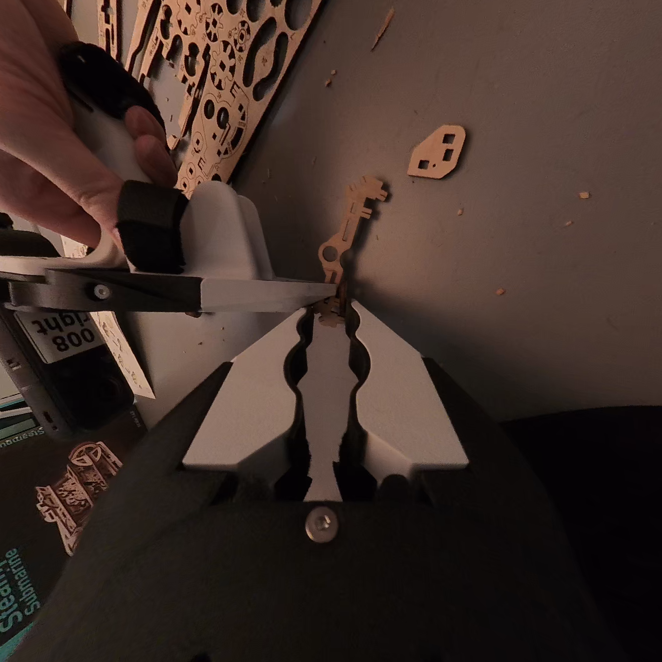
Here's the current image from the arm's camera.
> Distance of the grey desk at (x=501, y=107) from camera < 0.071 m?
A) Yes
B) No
B
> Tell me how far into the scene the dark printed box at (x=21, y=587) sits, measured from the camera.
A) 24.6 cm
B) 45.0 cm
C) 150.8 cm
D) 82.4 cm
A
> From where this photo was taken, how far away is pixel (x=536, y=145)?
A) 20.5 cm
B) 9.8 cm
B
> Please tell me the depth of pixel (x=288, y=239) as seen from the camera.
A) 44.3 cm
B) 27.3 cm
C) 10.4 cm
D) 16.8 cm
D
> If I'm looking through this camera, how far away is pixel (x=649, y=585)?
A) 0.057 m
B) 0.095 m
B
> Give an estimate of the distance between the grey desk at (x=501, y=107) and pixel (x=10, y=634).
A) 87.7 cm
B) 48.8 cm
B
